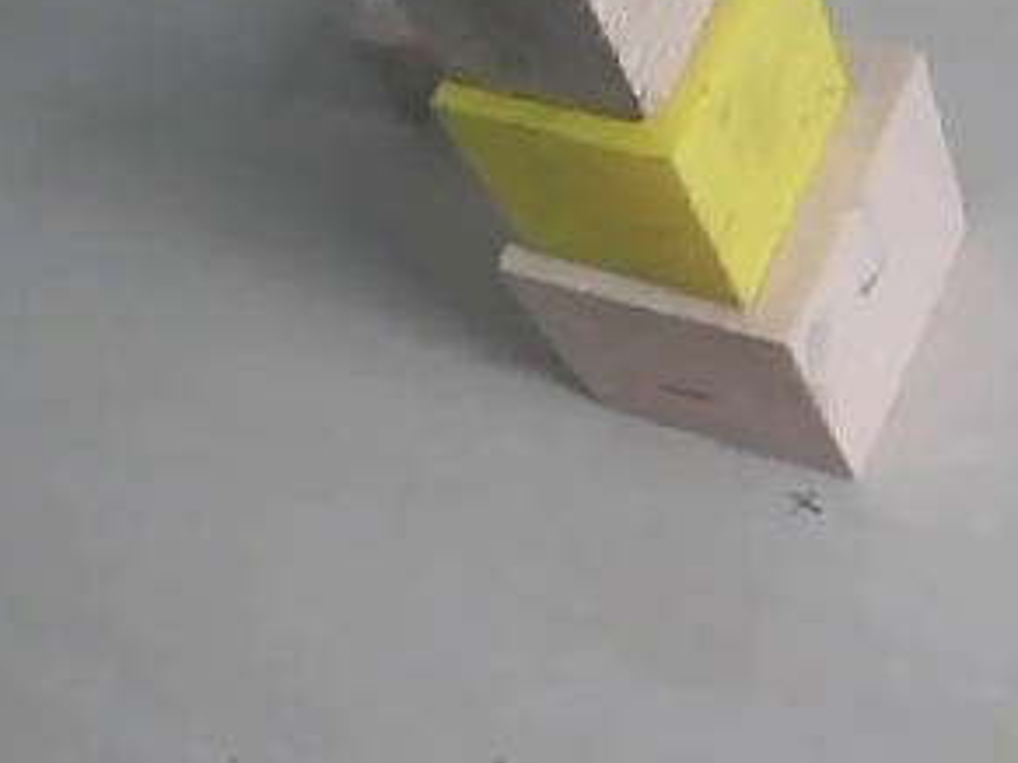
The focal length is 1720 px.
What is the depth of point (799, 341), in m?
0.392
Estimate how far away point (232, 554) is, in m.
0.517
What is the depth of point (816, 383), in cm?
40.9
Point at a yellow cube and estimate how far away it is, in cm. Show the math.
Position in the image: (676, 201)
Edge pixels: (517, 235), (845, 62)
Apparent size = sqrt((845 - 517)^2 + (235 - 62)^2) = 371 px
Actual size ≈ 8.4 cm
Distance from the camera = focal length * actual size / apparent size = 1720 * 8.4 / 371 = 38.9 cm
